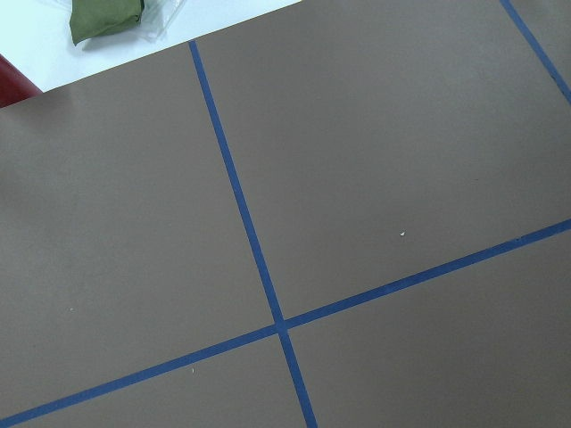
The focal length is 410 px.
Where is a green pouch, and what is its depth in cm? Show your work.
Pixel: (107, 17)
Edge pixels: (69, 22), (140, 22)
Apparent size = 140 - 69 = 71 px
Real size ≈ 12.2 cm
Depth = focal length * real size / apparent size = 410 * 12.2 / 71 = 70.5 cm
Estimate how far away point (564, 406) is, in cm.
38.2
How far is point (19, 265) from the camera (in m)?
0.49
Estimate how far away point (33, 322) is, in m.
0.46
